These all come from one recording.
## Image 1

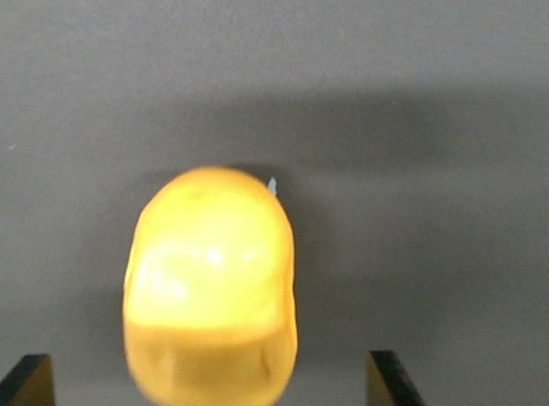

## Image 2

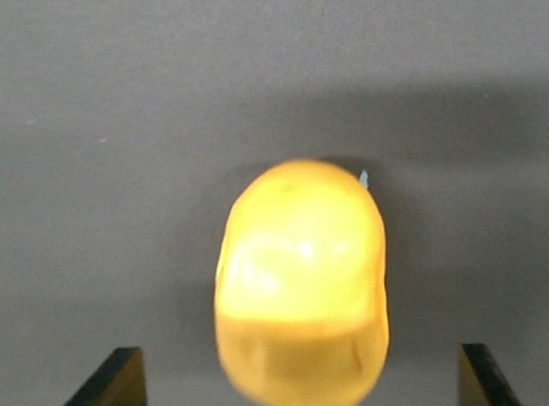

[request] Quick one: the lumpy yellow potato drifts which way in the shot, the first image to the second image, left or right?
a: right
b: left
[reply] a
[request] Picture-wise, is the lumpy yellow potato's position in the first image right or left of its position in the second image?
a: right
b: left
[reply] b
